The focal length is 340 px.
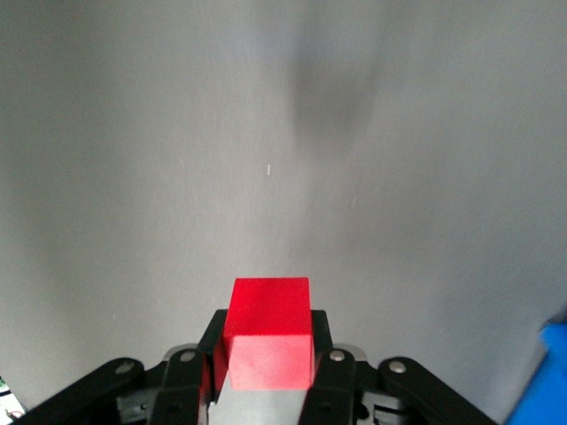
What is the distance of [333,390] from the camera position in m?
0.093

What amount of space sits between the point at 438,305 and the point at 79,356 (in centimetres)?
36.8

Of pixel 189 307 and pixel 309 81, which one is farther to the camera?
pixel 189 307

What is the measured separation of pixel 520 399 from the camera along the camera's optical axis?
37.3 centimetres

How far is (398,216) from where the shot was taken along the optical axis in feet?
0.869

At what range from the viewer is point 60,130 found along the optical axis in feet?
0.770

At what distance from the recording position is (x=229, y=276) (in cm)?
29.9

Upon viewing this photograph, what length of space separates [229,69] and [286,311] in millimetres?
153

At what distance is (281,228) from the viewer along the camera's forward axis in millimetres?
273

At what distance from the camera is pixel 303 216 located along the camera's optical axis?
266 mm

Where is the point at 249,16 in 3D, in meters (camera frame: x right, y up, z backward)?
(-0.021, 0.115, -0.198)

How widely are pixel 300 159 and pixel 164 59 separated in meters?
0.108

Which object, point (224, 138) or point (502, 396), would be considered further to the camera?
point (502, 396)

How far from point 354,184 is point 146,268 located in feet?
0.622

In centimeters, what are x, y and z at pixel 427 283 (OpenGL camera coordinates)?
(12.5, -6.2, -30.0)

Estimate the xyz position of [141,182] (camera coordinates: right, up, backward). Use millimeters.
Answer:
(-107, 23, -254)

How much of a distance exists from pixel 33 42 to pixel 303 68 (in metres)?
0.165

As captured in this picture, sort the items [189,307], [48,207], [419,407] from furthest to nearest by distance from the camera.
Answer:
[189,307] → [48,207] → [419,407]

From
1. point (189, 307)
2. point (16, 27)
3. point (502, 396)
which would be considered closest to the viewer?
point (16, 27)

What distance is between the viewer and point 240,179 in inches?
9.88

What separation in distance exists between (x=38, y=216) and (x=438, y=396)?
0.989ft

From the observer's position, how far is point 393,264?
0.290m

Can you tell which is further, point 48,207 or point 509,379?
point 509,379
